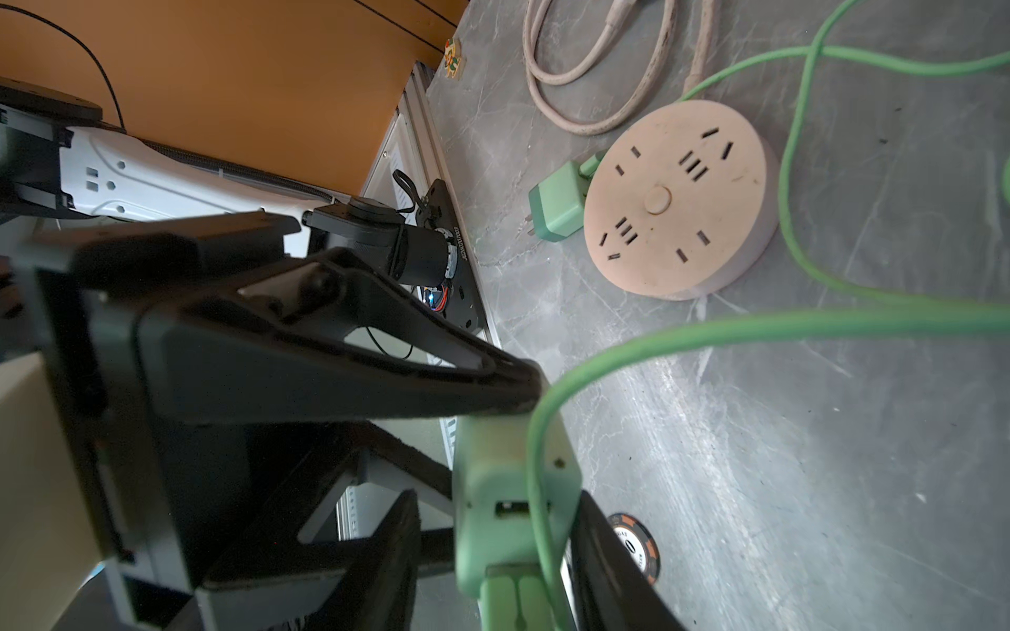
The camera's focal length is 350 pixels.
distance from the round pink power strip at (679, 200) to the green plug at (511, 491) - 0.174 m
